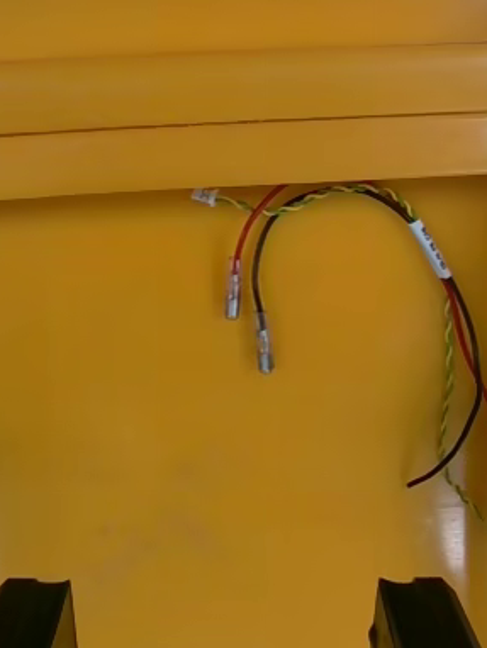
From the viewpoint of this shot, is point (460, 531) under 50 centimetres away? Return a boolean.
true
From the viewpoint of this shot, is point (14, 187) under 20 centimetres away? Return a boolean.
true
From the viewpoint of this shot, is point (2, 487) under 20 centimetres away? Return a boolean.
false
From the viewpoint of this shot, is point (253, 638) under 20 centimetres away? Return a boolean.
false
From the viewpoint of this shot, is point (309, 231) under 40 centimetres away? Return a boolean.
true
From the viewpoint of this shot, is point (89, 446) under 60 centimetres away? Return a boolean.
true
